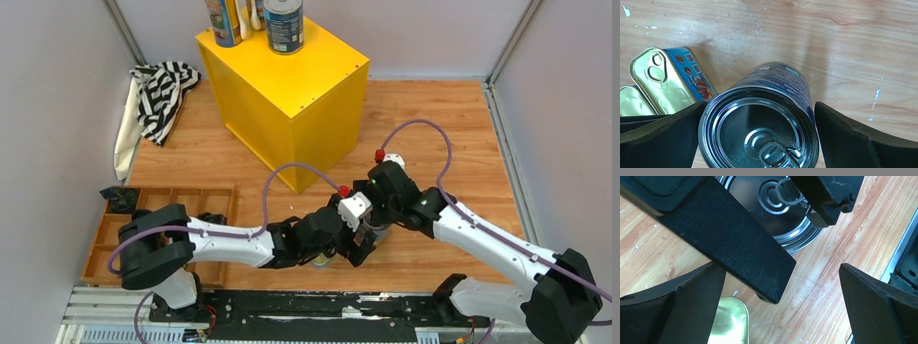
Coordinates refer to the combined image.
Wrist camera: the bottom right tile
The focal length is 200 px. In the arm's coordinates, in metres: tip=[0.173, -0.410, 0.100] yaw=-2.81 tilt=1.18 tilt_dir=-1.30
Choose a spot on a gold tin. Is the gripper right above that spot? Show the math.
Gold tin: pixel (730, 325)
Going straight down, the gripper lands at: (772, 278)
Error right in the picture ≈ -0.038 m
Error up in the picture ≈ -0.047 m
Picture right, in the arm's axes = (cos(yaw), sin(yaw)) = (cos(-2.81), sin(-2.81)) = (-0.946, -0.326)
Picture up, in the arm's axes = (-sin(yaw), cos(yaw)) = (0.326, -0.946)
Move = error right × picture right + error up × picture up = -0.038 × (-0.946, -0.326) + (-0.047) × (0.326, -0.946) = (0.021, 0.057) m
New position = tip + move = (0.173, -0.410) + (0.021, 0.057) = (0.194, -0.353) m
Distance to move = √(0.021² + 0.057²) = 0.061 m
Lined up (within 0.02 m)? 0.061 ≥ 0.02, so no
